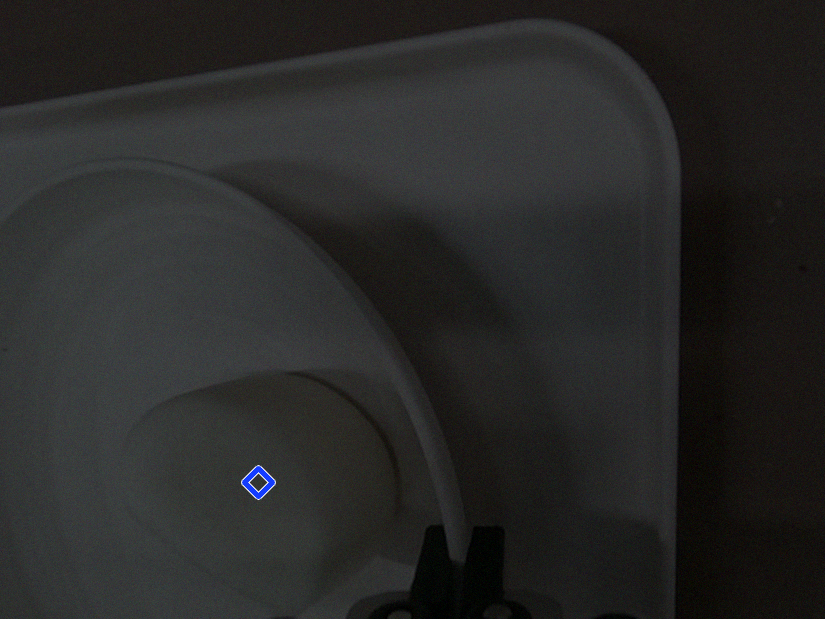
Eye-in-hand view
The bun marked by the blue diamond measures 6 centimeters across.
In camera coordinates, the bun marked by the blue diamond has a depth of 15 centimeters.
